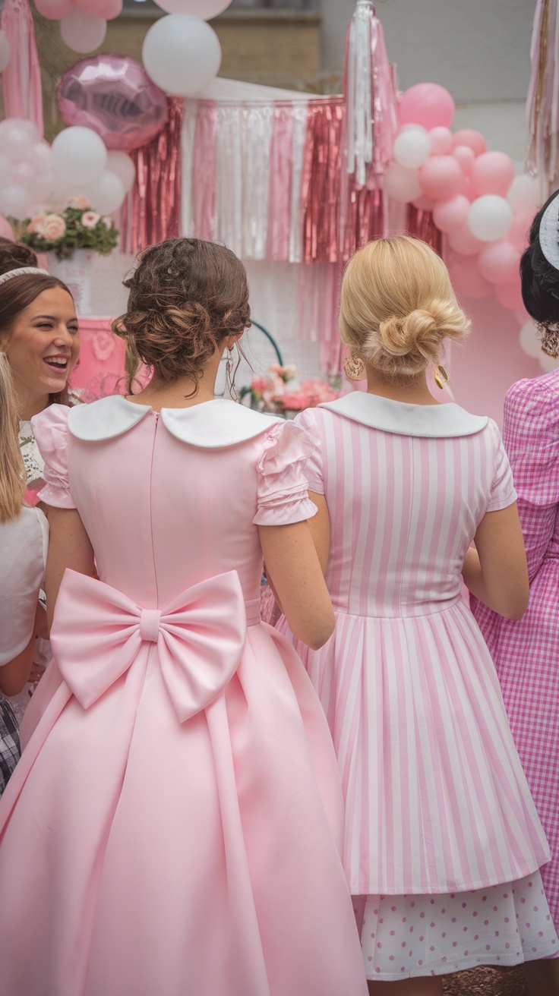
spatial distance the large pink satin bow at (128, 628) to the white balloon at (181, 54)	9 feet
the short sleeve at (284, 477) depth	8 feet
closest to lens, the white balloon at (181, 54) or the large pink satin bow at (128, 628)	The large pink satin bow
